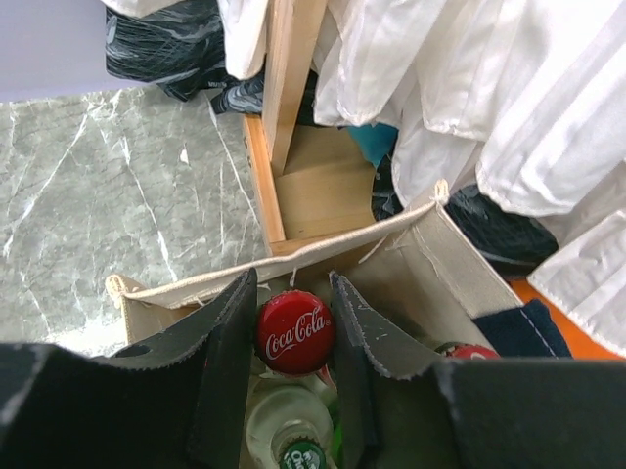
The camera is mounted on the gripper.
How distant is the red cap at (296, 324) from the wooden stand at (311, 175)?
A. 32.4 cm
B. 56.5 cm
A.
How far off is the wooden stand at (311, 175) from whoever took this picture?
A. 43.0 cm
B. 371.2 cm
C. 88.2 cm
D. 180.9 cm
A.
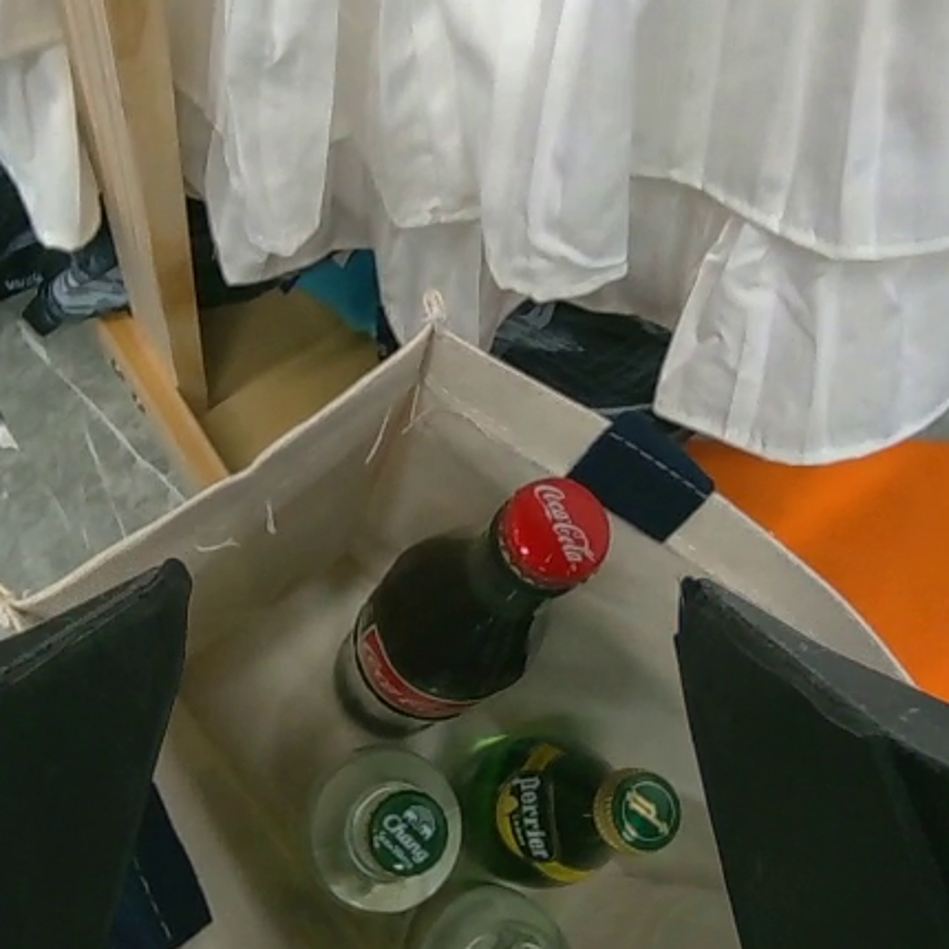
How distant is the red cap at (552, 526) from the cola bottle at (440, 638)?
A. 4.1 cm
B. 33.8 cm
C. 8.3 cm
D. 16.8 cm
C.
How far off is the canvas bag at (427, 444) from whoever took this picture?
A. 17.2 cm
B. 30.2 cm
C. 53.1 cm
B.
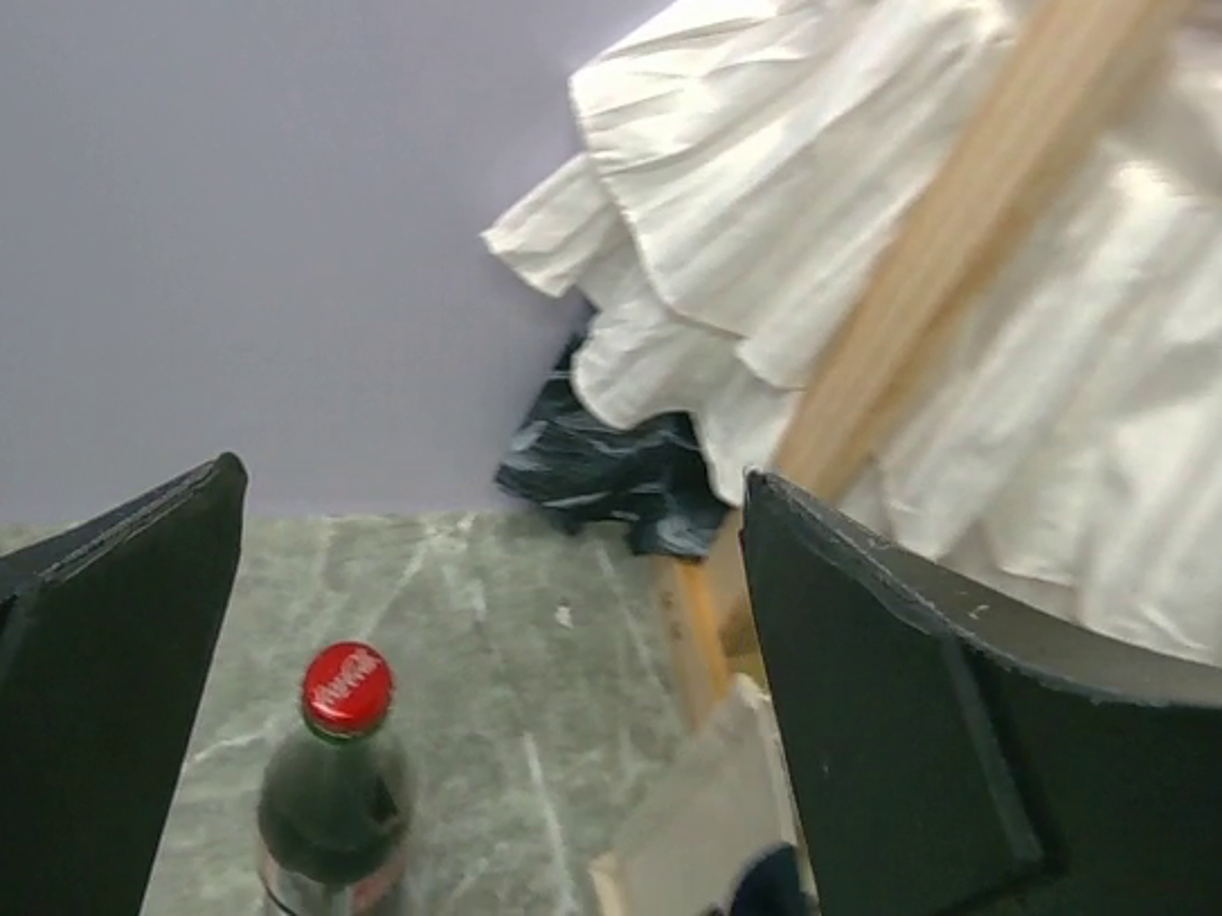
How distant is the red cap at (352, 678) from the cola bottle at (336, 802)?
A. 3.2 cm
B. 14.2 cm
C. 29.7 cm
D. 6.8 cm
D.
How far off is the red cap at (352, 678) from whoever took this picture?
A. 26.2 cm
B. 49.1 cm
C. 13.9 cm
A.
